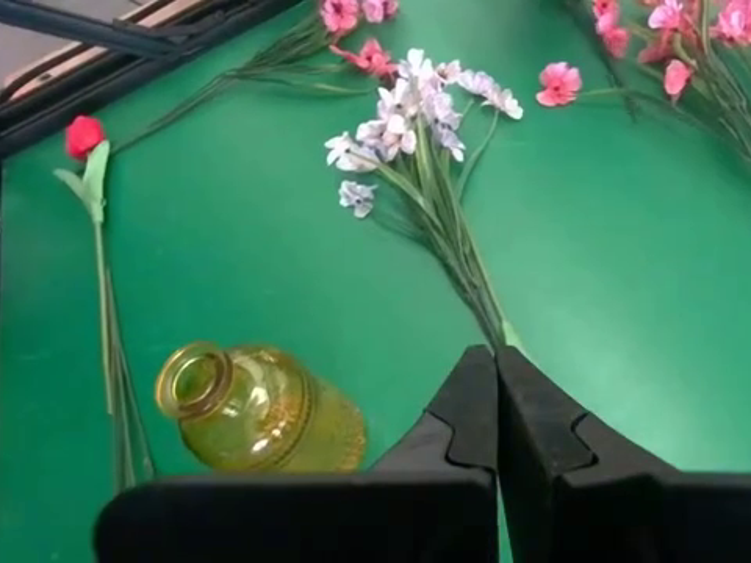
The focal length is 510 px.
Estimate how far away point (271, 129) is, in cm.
47.9
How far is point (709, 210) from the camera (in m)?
0.330
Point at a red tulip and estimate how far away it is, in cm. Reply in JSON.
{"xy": [85, 132], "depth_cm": 52.6}
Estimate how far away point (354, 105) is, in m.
0.464
